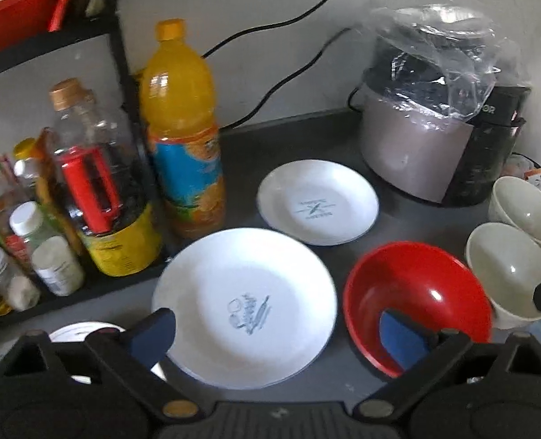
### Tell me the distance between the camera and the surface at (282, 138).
626 millimeters

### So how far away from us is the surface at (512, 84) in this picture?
342 millimeters

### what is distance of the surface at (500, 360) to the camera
66 millimeters

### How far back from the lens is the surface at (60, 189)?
345 millimeters

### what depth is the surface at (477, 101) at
334 millimeters

